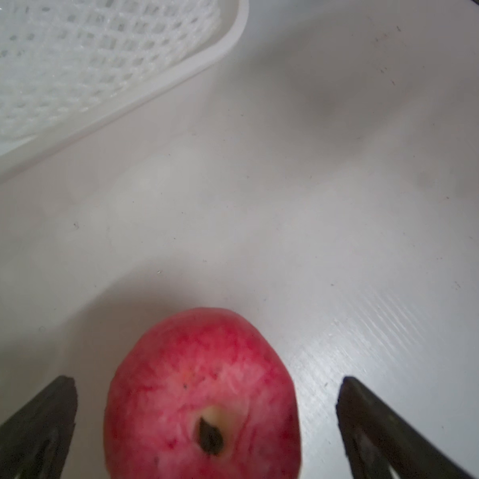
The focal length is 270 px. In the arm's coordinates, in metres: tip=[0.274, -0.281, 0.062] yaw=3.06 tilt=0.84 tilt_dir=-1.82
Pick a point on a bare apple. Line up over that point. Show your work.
Bare apple: at (199, 414)
Where the gripper would land: (207, 389)
Error right in the image ≈ -0.005 m
Error up in the image ≈ -0.004 m
Image right, in the arm's axes = (cos(yaw), sin(yaw)) = (cos(3.06), sin(3.06)) = (-0.997, 0.082)
Image up, in the arm's axes = (-sin(yaw), cos(yaw)) = (-0.082, -0.997)
Move = error right · image right + error up · image up = -0.005 · (-0.997, 0.082) + (-0.004) · (-0.082, -0.997) = (0.005, 0.004) m
New position = tip + move = (0.274, -0.281) + (0.005, 0.004) = (0.279, -0.277) m
Distance to move = √(0.005² + 0.004²) = 0.006 m
Lined up to begin with (within 0.02 m)? 0.006 < 0.02, so yes
